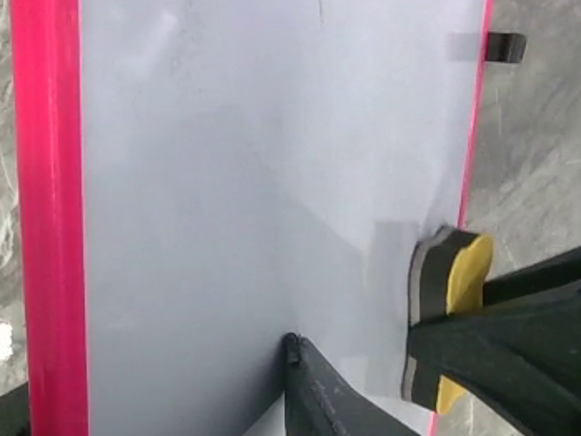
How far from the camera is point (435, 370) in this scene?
256 millimetres

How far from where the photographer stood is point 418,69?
226 mm

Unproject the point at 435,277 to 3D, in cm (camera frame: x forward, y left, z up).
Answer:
(24.9, -5.4, -2.2)

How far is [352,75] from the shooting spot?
171mm

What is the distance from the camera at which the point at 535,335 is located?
221 millimetres

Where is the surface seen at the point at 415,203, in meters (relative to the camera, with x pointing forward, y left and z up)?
(0.245, -0.045, 0.005)

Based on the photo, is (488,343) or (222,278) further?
(488,343)

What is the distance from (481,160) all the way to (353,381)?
0.622 ft

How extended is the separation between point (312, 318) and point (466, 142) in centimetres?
17.8

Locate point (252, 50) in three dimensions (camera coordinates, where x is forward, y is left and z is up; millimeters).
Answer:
(123, 7, 31)

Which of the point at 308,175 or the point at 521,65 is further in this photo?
the point at 521,65

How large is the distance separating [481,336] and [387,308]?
0.04 metres

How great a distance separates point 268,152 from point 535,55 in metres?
0.27

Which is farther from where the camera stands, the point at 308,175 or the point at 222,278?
the point at 308,175

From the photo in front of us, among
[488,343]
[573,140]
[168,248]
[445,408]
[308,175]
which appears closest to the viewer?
[168,248]

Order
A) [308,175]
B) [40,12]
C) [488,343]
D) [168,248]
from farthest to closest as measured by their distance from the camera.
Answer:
[488,343]
[308,175]
[168,248]
[40,12]

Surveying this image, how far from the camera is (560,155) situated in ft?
1.24

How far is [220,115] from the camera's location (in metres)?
0.12

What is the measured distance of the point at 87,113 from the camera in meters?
0.08

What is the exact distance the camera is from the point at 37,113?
0.08 metres

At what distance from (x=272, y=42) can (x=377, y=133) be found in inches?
2.81

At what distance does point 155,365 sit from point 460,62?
0.707 ft

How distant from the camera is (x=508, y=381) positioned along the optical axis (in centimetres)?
23.5
